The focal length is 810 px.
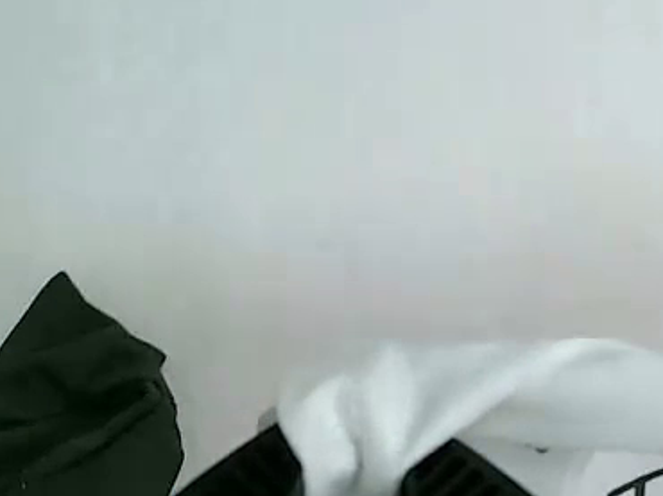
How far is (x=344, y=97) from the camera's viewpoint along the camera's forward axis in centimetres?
32.0

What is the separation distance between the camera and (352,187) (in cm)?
30.8

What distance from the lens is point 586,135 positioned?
0.296m

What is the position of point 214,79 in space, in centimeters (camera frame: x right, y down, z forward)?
(-4.6, -6.6, 33.3)

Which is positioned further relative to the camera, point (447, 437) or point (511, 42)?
point (511, 42)

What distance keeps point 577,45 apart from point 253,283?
0.152 m

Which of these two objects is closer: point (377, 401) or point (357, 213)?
point (377, 401)

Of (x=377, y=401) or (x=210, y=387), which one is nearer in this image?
(x=377, y=401)

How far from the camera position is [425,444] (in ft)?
0.399

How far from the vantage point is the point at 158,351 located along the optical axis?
0.950ft

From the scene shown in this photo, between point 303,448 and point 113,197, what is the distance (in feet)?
0.744

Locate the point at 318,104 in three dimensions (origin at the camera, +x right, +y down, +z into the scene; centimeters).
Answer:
(-0.5, -5.5, 32.1)

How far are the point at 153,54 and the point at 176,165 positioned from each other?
51 millimetres

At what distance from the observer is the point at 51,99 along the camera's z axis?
34.4cm

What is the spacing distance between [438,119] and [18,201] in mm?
167

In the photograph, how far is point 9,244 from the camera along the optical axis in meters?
0.326

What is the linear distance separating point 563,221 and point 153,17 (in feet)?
0.614

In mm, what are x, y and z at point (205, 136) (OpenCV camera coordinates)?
(-49, -43, 326)

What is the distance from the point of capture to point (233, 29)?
0.339 metres

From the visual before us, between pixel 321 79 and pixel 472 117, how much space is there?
0.061 m

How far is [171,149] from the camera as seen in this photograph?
0.327m
